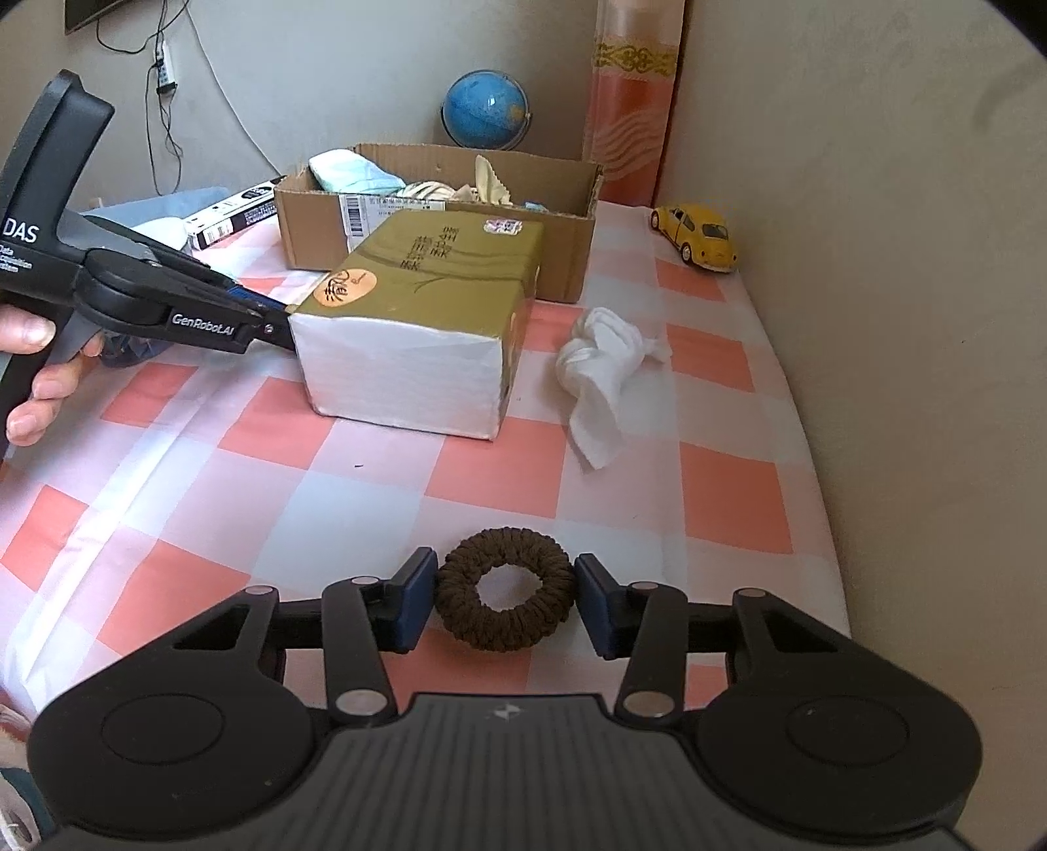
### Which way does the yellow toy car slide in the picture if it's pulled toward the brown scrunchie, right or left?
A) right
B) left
B

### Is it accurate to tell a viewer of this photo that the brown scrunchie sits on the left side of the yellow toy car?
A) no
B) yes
B

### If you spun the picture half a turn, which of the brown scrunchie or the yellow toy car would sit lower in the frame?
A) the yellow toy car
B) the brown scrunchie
A

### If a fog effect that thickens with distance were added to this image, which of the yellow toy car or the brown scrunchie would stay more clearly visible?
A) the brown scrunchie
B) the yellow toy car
A

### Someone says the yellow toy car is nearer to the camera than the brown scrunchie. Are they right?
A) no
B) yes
A

